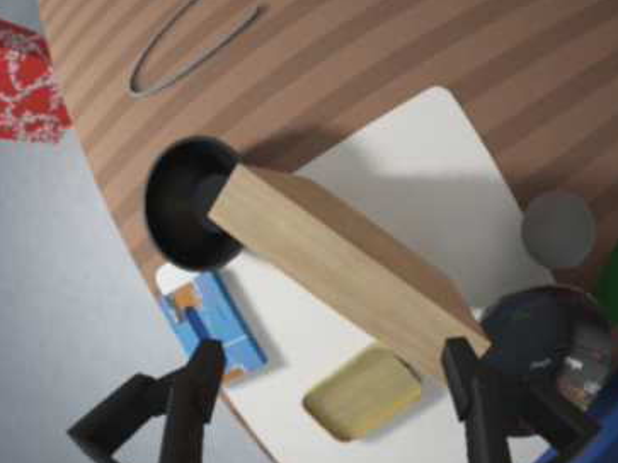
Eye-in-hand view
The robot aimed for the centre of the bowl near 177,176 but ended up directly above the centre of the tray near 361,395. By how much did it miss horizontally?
approximately 204 mm
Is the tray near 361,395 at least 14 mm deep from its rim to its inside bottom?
nope
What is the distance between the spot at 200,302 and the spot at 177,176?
approximately 110 mm
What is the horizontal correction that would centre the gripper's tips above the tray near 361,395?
approximately 114 mm
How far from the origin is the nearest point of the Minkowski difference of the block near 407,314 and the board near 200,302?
approximately 88 mm
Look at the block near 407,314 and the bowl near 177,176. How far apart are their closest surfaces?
approximately 13 mm
